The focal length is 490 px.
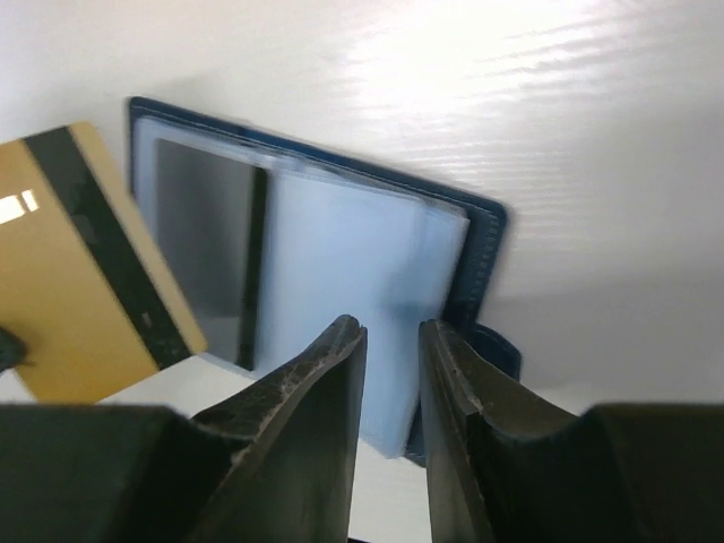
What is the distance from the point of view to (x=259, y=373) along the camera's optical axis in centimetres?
20.7

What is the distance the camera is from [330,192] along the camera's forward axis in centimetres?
16.7

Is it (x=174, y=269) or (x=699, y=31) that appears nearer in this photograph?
(x=699, y=31)

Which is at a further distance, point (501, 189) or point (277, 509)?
point (501, 189)

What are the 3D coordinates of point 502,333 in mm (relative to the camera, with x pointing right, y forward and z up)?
(48, 162, -21)

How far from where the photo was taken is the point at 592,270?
0.469 ft

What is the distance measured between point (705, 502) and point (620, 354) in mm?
132

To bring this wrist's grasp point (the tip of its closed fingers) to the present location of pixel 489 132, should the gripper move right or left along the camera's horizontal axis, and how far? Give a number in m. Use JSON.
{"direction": "right", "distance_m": 0.030}

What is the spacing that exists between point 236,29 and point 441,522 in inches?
6.62

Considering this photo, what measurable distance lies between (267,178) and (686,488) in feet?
0.540

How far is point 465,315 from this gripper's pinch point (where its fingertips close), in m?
0.028

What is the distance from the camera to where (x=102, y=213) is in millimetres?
160

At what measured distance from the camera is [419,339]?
162mm

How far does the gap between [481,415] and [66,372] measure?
148mm

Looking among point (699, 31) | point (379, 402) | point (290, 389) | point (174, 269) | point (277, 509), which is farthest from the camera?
point (174, 269)

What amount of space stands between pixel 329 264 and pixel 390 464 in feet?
0.296

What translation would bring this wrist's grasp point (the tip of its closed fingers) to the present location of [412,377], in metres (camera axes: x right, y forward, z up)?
(0.009, 0.020, -0.019)

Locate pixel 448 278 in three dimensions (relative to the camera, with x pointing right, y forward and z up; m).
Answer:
(0.028, 0.155, -0.002)

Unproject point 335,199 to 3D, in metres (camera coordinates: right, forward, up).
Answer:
(-0.009, 0.166, 0.024)

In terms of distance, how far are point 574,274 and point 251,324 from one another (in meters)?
0.123

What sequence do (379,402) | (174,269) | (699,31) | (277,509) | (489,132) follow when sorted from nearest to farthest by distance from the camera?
(277,509) → (699,31) → (489,132) → (379,402) → (174,269)

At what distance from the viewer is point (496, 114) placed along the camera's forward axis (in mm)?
143

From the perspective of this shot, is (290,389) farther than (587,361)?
No

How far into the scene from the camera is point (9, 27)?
0.227m

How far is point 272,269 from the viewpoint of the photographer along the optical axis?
18.7cm

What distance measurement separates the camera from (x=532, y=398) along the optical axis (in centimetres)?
8.2

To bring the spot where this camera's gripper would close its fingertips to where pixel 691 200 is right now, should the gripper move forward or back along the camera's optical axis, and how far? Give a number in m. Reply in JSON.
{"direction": "back", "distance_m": 0.023}
